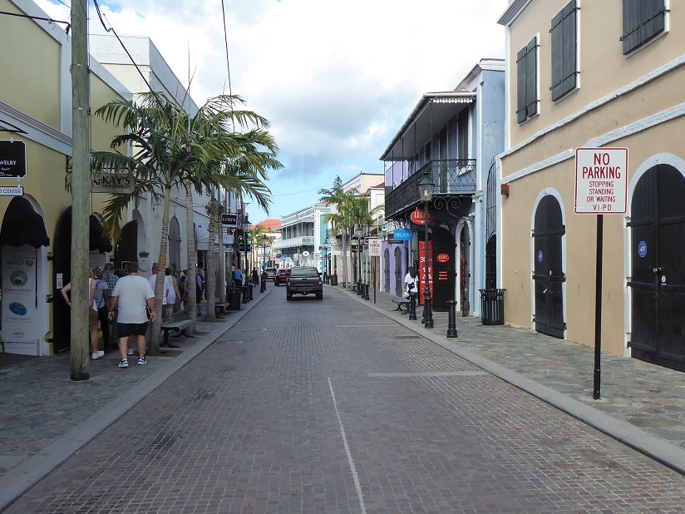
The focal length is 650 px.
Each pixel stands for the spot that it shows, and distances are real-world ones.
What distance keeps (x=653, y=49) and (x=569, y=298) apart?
208 inches

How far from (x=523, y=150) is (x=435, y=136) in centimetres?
1017

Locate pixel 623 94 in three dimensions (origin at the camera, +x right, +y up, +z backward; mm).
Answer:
(4893, 2829, -11429)

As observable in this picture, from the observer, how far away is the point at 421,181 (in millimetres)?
17643

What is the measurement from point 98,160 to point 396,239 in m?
16.5

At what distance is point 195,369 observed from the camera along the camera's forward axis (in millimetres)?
11078

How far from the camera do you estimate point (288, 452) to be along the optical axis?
593cm

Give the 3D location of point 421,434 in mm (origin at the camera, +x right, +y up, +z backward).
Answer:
(809, -1811, -6530)

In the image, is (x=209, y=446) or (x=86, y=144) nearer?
(x=209, y=446)

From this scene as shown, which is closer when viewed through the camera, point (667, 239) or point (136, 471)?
point (136, 471)

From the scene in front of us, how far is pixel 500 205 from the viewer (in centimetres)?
1818

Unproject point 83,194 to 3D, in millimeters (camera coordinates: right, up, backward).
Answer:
(-3839, 928, -9552)

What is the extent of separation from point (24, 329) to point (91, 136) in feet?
17.6

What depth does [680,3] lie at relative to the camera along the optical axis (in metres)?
9.76

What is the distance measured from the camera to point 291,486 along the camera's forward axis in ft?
16.4

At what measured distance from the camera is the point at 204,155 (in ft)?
42.3

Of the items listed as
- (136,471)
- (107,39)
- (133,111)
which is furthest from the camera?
(107,39)

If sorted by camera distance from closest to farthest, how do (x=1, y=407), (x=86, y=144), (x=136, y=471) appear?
(x=136, y=471) → (x=1, y=407) → (x=86, y=144)

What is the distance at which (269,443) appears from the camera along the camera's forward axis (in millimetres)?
6220

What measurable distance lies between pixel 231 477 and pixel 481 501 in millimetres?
2010

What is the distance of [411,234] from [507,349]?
1483 cm

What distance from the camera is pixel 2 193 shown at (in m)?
9.12

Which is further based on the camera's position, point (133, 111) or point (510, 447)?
point (133, 111)
